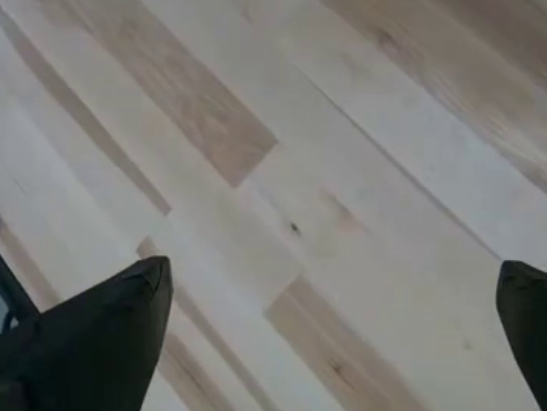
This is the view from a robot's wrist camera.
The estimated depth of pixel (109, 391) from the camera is 8.1 cm.
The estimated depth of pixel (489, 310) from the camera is 29.1 cm.
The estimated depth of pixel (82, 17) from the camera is 41.0 cm.
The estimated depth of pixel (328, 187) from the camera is 33.0 cm.
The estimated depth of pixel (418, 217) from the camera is 30.8 cm.
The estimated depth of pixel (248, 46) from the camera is 35.6 cm.
